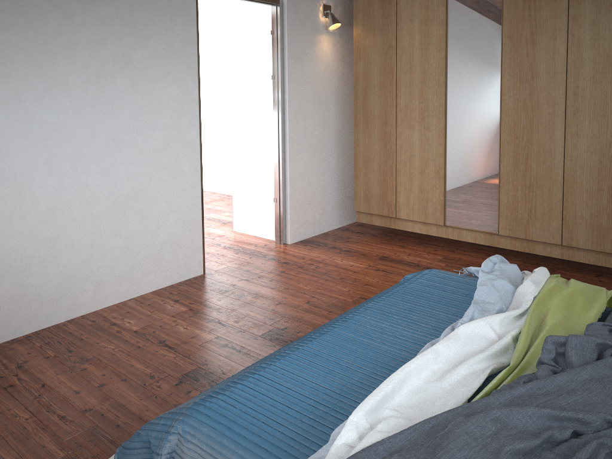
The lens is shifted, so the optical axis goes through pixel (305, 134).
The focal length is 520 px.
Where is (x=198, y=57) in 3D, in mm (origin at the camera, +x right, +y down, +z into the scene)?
(-770, -551, 3721)

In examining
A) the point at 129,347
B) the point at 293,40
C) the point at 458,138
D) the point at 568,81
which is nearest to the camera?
the point at 129,347

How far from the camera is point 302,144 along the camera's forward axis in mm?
4581

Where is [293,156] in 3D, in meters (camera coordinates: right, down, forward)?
(-0.11, 0.19, 4.50)

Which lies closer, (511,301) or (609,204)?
(511,301)

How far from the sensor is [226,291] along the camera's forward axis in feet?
11.3

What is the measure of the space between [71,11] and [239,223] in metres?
2.58

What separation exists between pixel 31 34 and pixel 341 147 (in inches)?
116

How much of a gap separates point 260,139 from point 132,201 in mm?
1556

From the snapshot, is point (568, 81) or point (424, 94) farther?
point (424, 94)

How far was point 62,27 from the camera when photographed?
294cm

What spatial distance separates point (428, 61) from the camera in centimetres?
419

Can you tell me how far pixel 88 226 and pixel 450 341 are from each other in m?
2.19

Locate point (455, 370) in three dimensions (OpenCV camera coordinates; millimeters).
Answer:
(507, 799, 1766)

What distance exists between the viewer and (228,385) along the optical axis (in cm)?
181

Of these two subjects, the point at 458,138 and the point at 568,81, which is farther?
the point at 458,138

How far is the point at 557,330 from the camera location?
6.65 feet

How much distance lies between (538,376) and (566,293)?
2.95 feet

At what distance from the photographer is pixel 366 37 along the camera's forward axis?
15.0ft

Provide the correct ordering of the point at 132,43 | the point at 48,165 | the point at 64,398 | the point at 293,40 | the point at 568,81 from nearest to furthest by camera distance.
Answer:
the point at 64,398
the point at 48,165
the point at 132,43
the point at 568,81
the point at 293,40

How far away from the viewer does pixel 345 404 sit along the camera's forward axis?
5.51 ft

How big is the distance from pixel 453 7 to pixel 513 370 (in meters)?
2.93

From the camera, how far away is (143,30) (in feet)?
10.9
